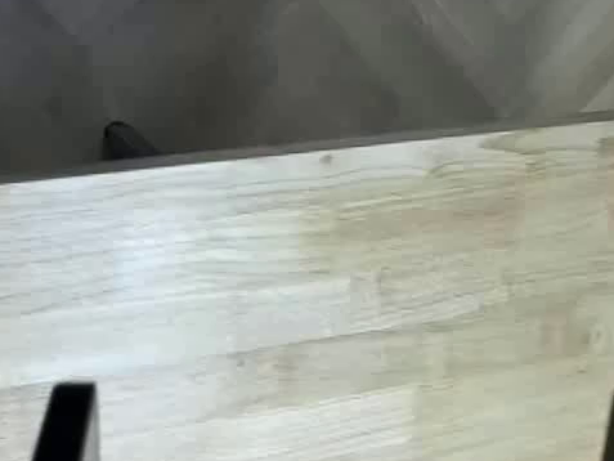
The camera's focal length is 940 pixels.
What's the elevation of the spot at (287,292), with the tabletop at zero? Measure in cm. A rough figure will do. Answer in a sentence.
It's 0 centimeters up.
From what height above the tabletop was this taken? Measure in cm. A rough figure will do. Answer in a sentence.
It's 56 centimeters up.
